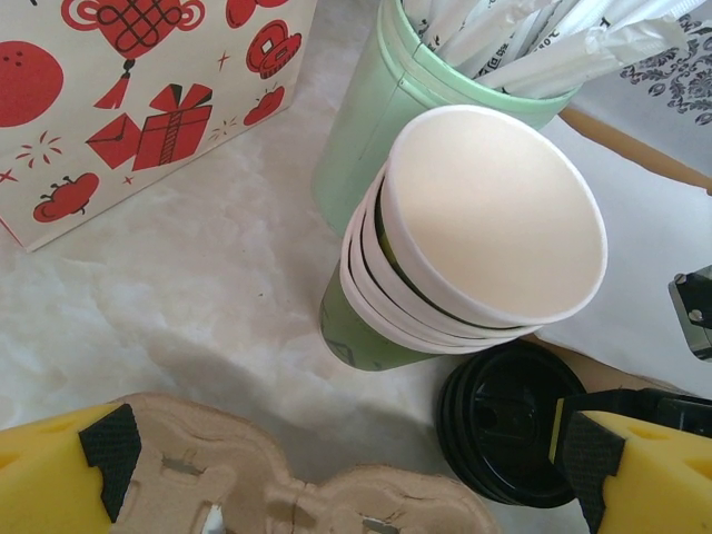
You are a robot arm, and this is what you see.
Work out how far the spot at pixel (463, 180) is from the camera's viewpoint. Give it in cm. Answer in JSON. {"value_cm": 17.4}
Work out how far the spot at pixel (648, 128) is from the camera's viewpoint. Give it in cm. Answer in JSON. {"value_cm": 47.3}
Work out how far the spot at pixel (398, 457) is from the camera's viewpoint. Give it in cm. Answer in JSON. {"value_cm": 26.4}
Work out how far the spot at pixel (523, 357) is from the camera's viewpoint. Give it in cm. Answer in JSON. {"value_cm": 26.3}
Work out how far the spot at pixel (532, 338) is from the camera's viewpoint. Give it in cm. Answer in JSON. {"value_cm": 26.6}
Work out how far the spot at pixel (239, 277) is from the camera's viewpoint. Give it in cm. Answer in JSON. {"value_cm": 28.0}
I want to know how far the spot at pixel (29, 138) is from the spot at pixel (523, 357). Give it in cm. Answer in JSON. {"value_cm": 27.9}
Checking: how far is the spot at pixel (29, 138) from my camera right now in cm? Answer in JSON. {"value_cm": 19.0}
